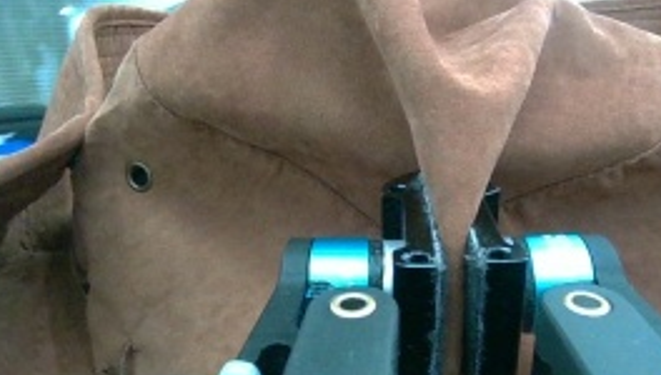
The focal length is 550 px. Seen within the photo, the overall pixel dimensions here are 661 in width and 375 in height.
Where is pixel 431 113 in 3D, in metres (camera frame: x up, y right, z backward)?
(0.015, 0.020, -0.107)

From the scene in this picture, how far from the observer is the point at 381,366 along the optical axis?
0.199 feet

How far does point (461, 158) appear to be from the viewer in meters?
0.106

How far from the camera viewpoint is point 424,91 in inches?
4.24

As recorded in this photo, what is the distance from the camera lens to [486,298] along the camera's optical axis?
0.273 ft

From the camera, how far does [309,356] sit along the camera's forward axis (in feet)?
0.206

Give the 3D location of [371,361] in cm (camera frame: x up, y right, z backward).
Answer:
(-2.0, 0.5, -6.2)

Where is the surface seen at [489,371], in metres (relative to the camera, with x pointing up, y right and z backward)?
(-0.030, 0.026, -0.087)

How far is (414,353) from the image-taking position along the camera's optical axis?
0.088 meters

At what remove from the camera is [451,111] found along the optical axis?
10.7 centimetres

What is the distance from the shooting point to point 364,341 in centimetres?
6.5

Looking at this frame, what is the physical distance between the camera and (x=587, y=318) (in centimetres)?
6.6
